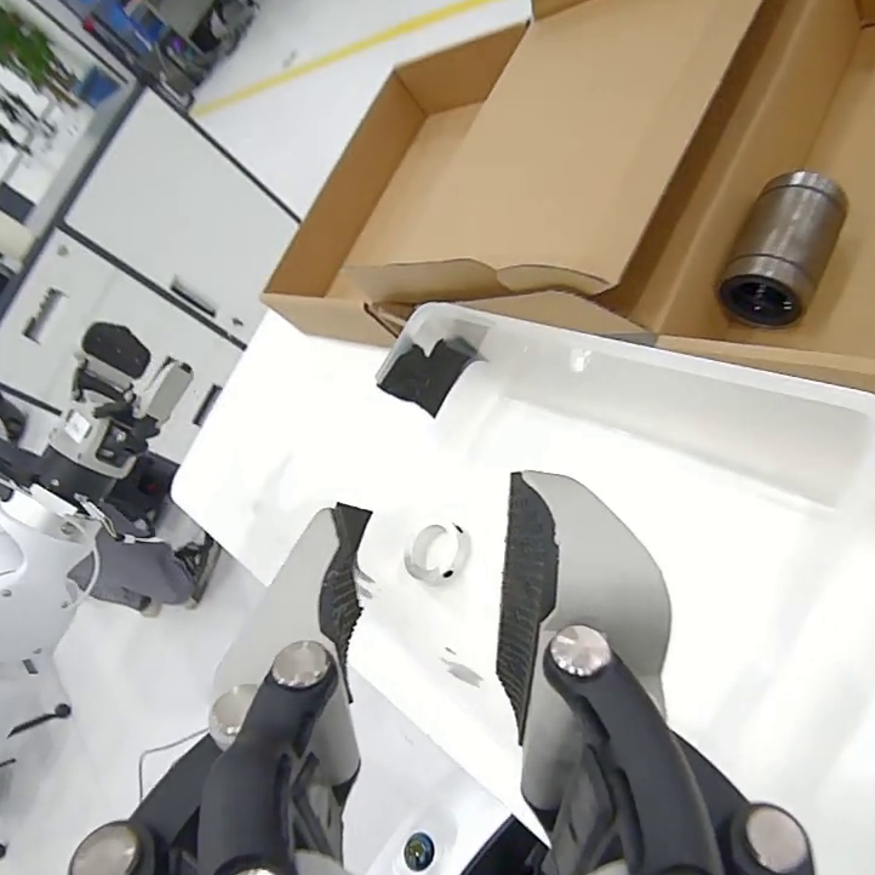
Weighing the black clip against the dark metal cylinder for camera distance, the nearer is the dark metal cylinder.
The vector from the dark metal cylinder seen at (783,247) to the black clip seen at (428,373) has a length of 233 mm.
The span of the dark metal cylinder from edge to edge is 51 mm.
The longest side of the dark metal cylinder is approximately 89 mm.
